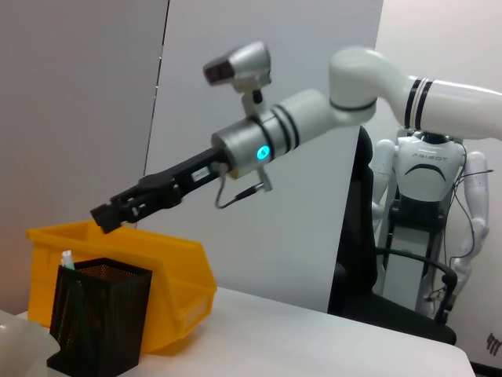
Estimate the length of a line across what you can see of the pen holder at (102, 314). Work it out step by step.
True size ≈ 9.6 cm
Opposite edges: (52, 312), (143, 325)
Apparent size = sqrt((143 - 52)^2 + (325 - 312)^2) = 92 px
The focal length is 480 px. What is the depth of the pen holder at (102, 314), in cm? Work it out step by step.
Distance = focal length * true size / apparent size = 480 * 9.6 / 92 = 50.1 cm
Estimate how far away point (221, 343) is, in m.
0.64
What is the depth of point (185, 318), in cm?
56.7
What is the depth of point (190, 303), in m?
0.60
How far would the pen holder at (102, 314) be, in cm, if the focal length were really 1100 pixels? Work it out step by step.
Distance = focal length * true size / apparent size = 1100 * 9.6 / 92 = 114.8 cm
